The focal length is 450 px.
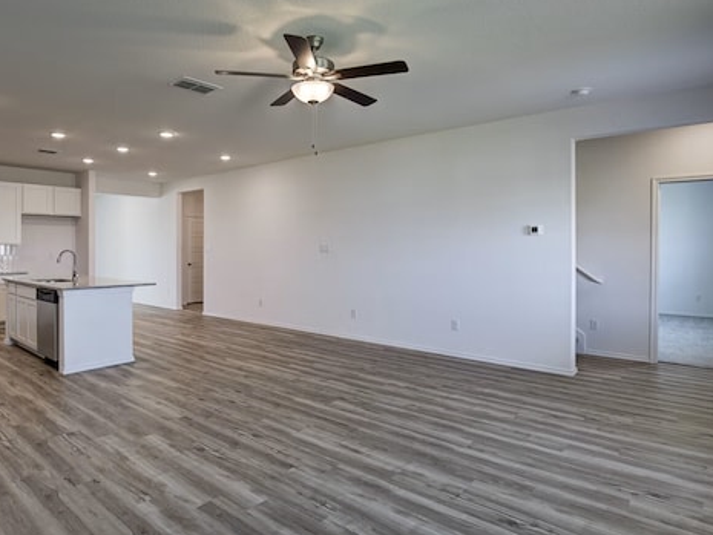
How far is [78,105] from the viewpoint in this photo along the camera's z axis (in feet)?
13.7

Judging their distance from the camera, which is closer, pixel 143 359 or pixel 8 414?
pixel 8 414

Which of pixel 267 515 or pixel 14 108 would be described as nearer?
pixel 267 515

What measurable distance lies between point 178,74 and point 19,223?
18.8 feet

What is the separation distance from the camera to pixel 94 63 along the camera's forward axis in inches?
127

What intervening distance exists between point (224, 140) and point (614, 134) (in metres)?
4.47

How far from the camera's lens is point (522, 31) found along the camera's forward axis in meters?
3.01

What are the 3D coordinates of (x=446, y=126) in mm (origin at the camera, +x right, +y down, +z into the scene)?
(1070, -1705, 5501)

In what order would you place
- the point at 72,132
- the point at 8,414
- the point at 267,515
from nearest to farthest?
the point at 267,515, the point at 8,414, the point at 72,132

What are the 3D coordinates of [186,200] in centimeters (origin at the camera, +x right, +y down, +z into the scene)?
(-382, -151, 978)

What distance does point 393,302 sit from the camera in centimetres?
628

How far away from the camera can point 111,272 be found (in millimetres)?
11157

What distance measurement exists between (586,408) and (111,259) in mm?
10868

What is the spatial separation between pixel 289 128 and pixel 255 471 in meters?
3.88

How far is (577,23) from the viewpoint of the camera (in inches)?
116

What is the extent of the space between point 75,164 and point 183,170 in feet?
5.94

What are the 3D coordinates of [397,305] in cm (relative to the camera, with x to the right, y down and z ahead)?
(54, 51, 624)

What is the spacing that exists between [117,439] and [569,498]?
285cm

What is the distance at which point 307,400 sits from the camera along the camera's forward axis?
402 cm

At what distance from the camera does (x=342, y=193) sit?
675cm

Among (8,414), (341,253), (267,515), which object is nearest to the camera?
(267,515)

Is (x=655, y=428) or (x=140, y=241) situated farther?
(x=140, y=241)

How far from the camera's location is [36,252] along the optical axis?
7850 millimetres
